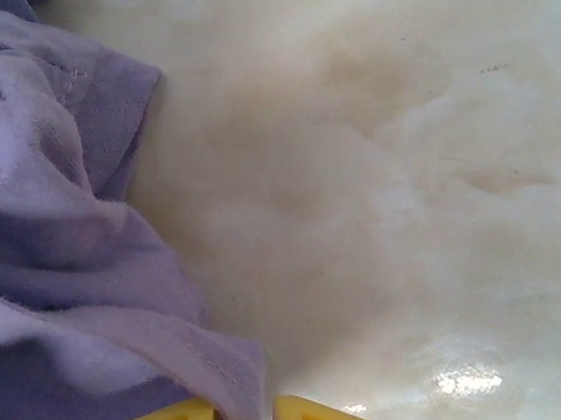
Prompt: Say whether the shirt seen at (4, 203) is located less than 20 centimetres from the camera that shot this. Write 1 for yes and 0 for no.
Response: 1

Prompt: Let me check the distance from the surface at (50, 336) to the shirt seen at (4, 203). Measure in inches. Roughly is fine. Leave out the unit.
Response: 1

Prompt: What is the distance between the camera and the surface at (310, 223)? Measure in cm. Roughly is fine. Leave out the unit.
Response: 13

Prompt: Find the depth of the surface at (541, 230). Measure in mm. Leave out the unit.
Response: 127

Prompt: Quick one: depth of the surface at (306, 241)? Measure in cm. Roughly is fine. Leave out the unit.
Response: 13

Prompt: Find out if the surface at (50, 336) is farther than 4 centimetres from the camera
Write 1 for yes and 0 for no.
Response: 1

